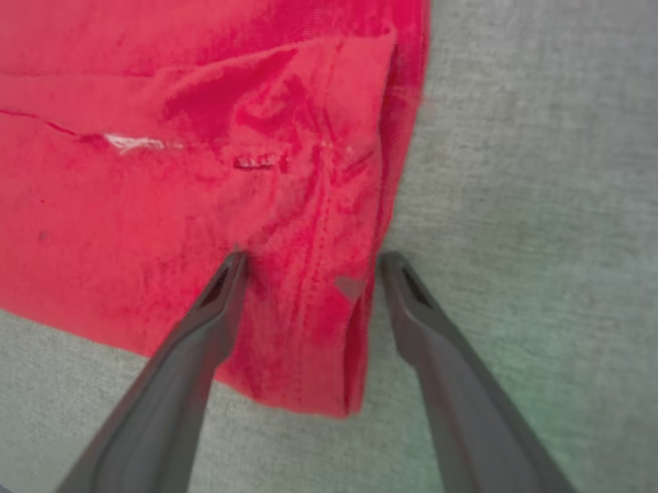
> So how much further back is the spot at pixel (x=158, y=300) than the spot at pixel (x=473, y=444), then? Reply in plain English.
The depth offset of the spot at pixel (x=158, y=300) relative to the spot at pixel (x=473, y=444) is 0.050 m.
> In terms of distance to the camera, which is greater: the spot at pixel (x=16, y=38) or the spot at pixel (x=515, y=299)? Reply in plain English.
Comparing the spot at pixel (x=515, y=299) and the spot at pixel (x=16, y=38), the more distant object is the spot at pixel (x=16, y=38).
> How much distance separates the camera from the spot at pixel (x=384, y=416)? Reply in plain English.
The camera sees the spot at pixel (x=384, y=416) at a depth of 0.099 m.
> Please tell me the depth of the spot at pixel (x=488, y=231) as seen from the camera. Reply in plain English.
The spot at pixel (x=488, y=231) has a depth from the camera of 0.090 m.
